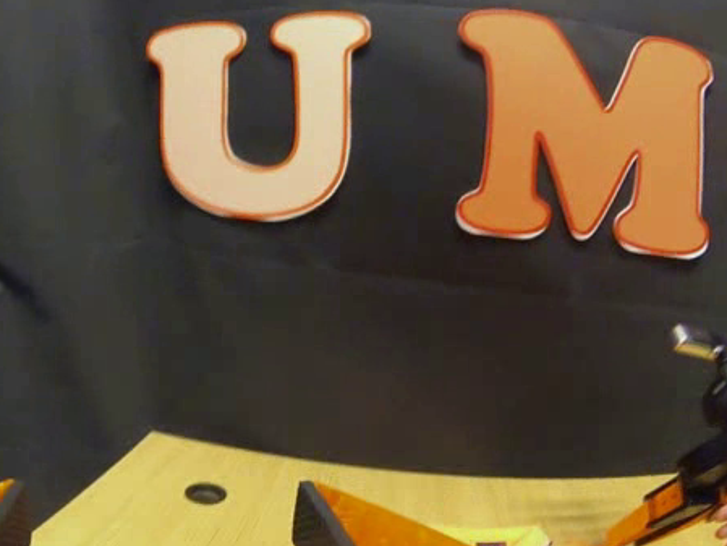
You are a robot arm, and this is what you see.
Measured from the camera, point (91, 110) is 73 cm away.
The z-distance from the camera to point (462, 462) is 79 cm.
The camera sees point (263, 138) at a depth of 71 cm.
